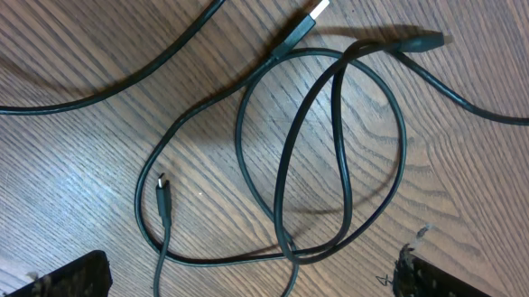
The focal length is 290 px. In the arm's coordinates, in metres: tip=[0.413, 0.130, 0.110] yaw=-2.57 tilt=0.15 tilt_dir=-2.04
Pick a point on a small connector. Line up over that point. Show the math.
Small connector: pixel (163, 189)
Going straight down, the gripper lands at: (231, 150)
Error right in the image ≈ -0.047 m
Error up in the image ≈ -0.025 m
Image right, in the arm's axes = (cos(yaw), sin(yaw)) = (cos(-2.57), sin(-2.57)) = (-0.841, -0.541)
Image up, in the arm's axes = (-sin(yaw), cos(yaw)) = (0.541, -0.841)
Move = error right × image right + error up × image up = -0.047 × (-0.841, -0.541) + (-0.025) × (0.541, -0.841) = (0.026, 0.046) m
New position = tip + move = (0.413, 0.130) + (0.026, 0.046) = (0.439, 0.176) m
Distance to move = √(0.026² + 0.046²) = 0.053 m
Already lined up (within 0.02 m)? 0.053 ≥ 0.02, so no
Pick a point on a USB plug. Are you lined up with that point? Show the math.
USB plug: pixel (311, 21)
Going straight down, the gripper lands at: (231, 150)
Error right in the image ≈ 0.043 m
Error up in the image ≈ 0.079 m
Image right, in the arm's axes = (cos(yaw), sin(yaw)) = (cos(-2.57), sin(-2.57)) = (-0.841, -0.541)
Image up, in the arm's axes = (-sin(yaw), cos(yaw)) = (0.541, -0.841)
Move = error right × image right + error up × image up = 0.043 × (-0.841, -0.541) + 0.079 × (0.541, -0.841) = (0.007, -0.090) m
New position = tip + move = (0.413, 0.130) + (0.007, -0.090) = (0.420, 0.040) m
Distance to move = √(0.007² + (-0.090)²) = 0.090 m
Lined up (within 0.02 m)? 0.090 ≥ 0.02, so no
